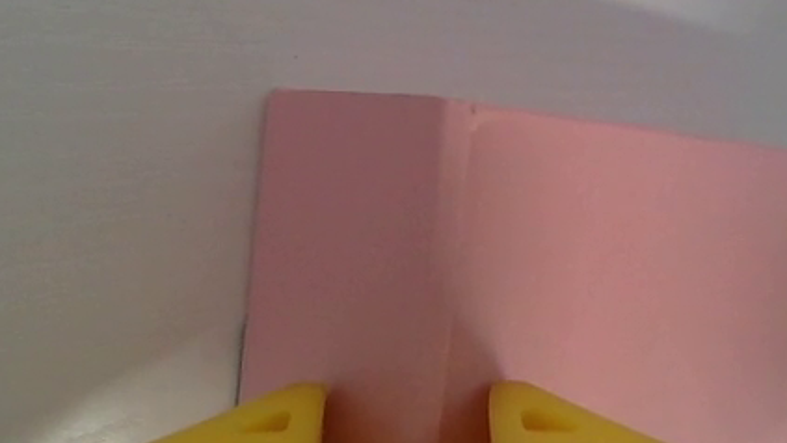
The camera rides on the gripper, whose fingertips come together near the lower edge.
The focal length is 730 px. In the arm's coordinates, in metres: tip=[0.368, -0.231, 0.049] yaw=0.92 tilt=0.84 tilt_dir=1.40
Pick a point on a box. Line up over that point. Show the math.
Box: pixel (653, 265)
Spot straight below the gripper: (418, 423)
Offset right in the picture: about 0.049 m
Offset up in the picture: about 0.012 m
Picture right, in the arm's axes = (cos(yaw), sin(yaw)) = (cos(0.92), sin(0.92)) = (0.606, 0.796)
Picture up, in the arm's axes = (-sin(yaw), cos(yaw)) = (-0.796, 0.606)
Move = offset right * picture right + offset up * picture up = 0.049 * (0.606, 0.796) + 0.012 * (-0.796, 0.606) = (0.020, 0.046) m
New position = tip + move = (0.368, -0.231) + (0.020, 0.046) = (0.388, -0.185) m
Distance to move = sqrt(0.020^2 + 0.046^2) = 0.050 m
Lined up to begin with (within 0.02 m)? 0.050 >= 0.02, so no
